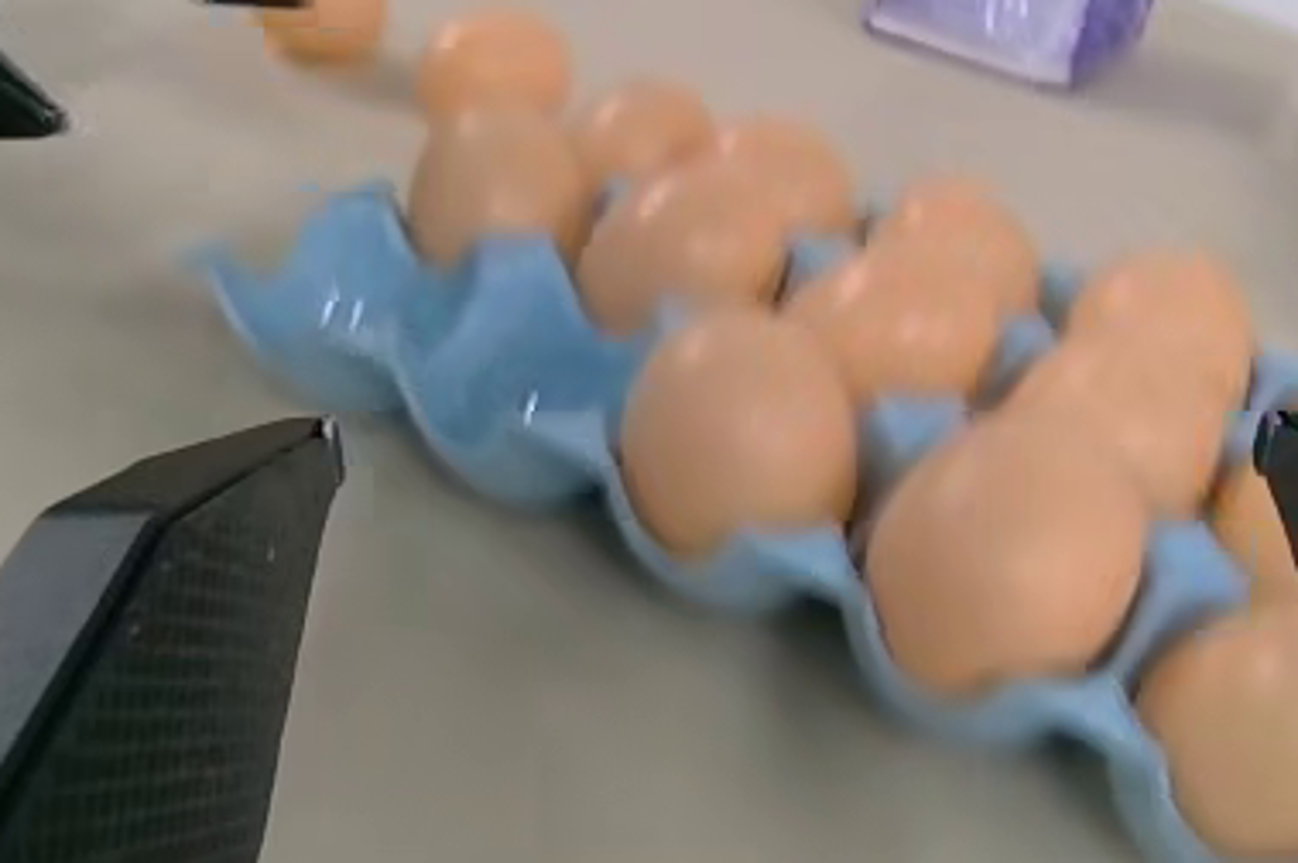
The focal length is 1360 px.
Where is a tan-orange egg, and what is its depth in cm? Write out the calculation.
Location: (738, 426)
Edges: (622, 453), (849, 401)
Apparent size = sqrt((849 - 622)^2 + (453 - 401)^2) = 233 px
Actual size: about 3.9 cm
Depth = focal length * actual size / apparent size = 1360 * 3.9 / 233 = 22.8 cm
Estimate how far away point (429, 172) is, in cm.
30.0
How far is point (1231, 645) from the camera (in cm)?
20.5
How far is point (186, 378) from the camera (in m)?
0.28
